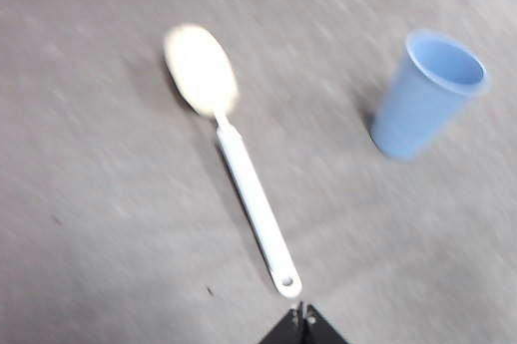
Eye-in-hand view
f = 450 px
**If the robot shifts sideways to the camera's left, does it go away from or toward the cup?**
away from

**To push the cup off the nearer of the photo's left and right edges, which side of it do I poke, left or right?**
left

